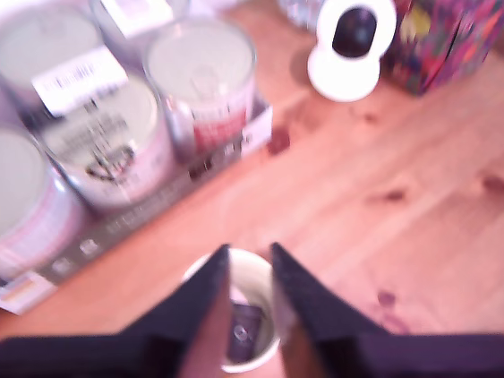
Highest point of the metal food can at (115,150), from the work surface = 120 mm
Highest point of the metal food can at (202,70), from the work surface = 120 mm
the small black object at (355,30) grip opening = 39 mm
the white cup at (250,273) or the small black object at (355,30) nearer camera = the white cup
